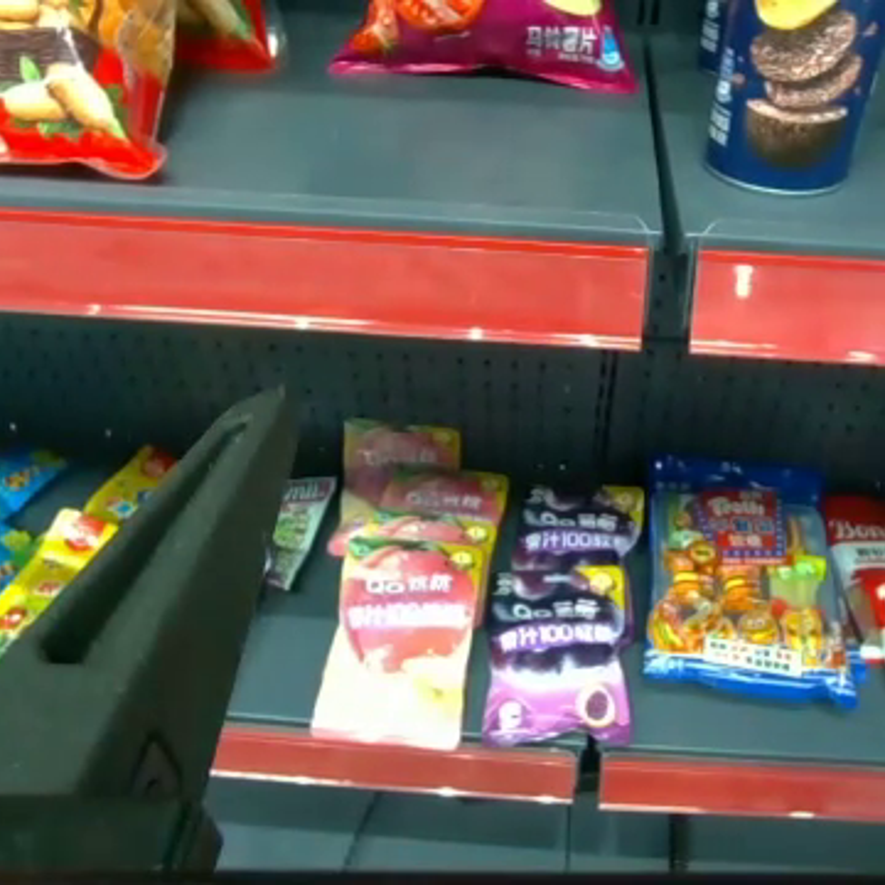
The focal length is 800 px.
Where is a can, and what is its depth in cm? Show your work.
Pixel: (800, 45)
Endpoints: (718, 78), (866, 101)
Apparent size = sqrt((866 - 718)**2 + (101 - 78)**2) = 150 px
Actual size ~ 6.1 cm
Distance from the camera = focal length * actual size / apparent size = 800 * 6.1 / 150 = 32.5 cm
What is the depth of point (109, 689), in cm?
7.5
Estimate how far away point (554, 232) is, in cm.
30.0
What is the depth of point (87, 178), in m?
0.33
